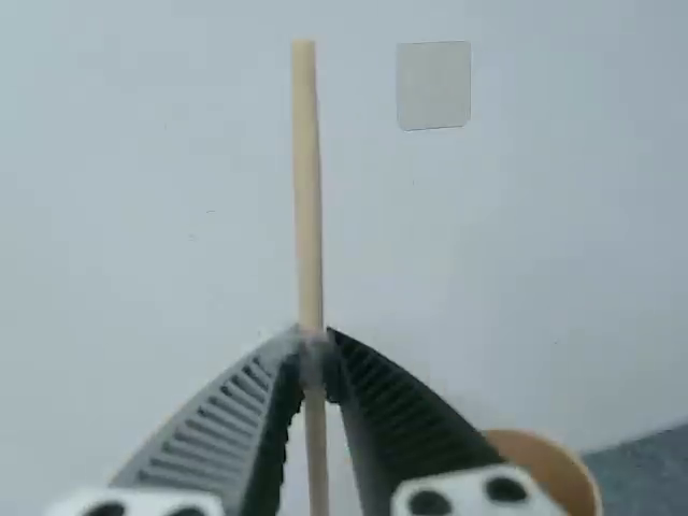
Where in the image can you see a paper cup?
(543,468)

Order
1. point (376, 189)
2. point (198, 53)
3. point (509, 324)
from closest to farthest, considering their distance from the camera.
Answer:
point (198, 53)
point (376, 189)
point (509, 324)

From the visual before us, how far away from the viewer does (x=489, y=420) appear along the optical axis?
453mm

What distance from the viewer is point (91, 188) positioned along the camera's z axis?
322 millimetres

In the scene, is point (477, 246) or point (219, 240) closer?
point (219, 240)

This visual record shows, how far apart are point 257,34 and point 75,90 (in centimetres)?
12.0

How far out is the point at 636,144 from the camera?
16.85 inches

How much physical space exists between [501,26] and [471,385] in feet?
0.98

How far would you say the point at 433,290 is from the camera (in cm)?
41.0

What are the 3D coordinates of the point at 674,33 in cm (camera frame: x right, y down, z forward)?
(28.4, -19.3, 41.2)

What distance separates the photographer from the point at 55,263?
328mm

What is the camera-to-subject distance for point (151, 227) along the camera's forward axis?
33.7 cm

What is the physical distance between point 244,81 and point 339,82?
0.219 ft

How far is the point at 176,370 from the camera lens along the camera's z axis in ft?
1.21

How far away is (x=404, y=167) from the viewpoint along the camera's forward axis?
0.38 meters

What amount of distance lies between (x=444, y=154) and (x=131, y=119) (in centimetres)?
22.7

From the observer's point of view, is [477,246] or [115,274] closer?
[115,274]

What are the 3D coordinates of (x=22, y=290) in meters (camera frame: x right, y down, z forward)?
(-0.215, 0.021, 0.327)
